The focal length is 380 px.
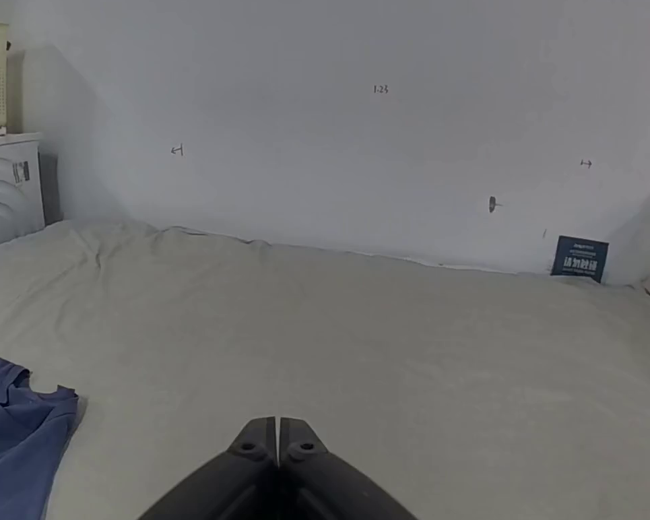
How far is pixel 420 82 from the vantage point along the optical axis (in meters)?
0.960

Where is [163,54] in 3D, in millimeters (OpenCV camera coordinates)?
(-522, -689, 1073)

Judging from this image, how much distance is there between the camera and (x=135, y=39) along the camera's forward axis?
1.072m

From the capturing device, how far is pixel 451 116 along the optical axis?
970 millimetres

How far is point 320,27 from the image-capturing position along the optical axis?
963 millimetres

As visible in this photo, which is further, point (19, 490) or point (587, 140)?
point (587, 140)

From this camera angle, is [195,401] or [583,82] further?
[583,82]

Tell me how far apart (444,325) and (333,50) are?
0.791 m

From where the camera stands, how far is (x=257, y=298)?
739 millimetres

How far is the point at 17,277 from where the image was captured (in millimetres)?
691

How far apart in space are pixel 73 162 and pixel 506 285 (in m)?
1.577

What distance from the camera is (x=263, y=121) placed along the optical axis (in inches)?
42.59

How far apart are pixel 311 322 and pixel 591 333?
0.564 metres

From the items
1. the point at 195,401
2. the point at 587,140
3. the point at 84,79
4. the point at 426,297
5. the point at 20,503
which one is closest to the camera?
the point at 20,503

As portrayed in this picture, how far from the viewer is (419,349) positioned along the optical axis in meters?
0.597

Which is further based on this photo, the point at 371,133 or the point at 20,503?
the point at 371,133

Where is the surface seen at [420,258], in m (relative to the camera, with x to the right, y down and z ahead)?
(0.281, -0.003, 1.105)

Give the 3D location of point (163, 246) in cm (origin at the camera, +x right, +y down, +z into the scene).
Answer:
(-44.4, -3.6, 99.0)

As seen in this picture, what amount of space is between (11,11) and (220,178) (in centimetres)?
145.5

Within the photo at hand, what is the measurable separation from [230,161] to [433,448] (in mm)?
1002

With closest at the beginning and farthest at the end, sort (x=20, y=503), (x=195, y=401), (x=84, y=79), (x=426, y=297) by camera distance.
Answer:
(x=20, y=503)
(x=195, y=401)
(x=426, y=297)
(x=84, y=79)

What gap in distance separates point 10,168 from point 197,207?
2.404 ft

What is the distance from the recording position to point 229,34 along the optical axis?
101.5cm
